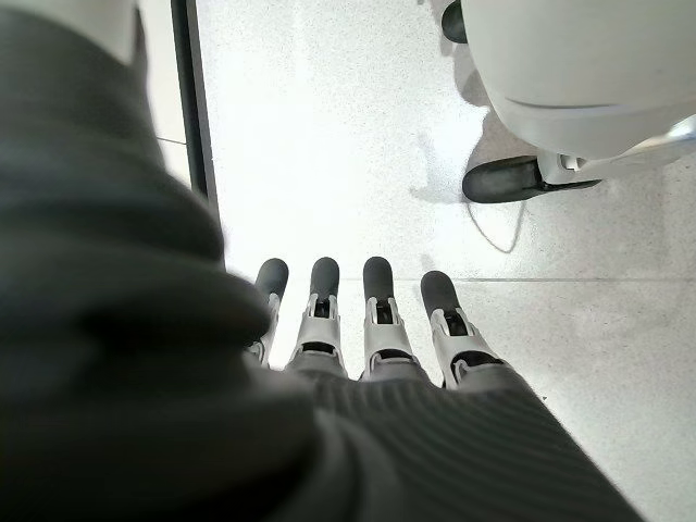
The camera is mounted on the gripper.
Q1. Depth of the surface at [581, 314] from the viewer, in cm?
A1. 52.1

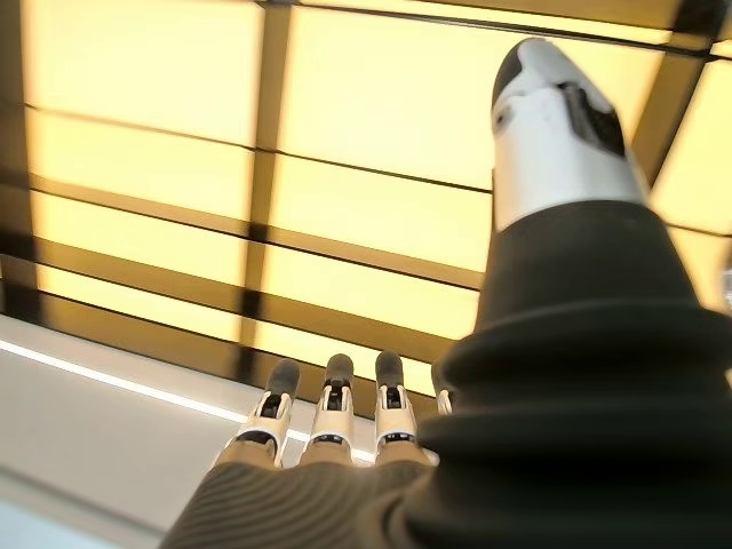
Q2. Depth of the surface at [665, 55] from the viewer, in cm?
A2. 44.7

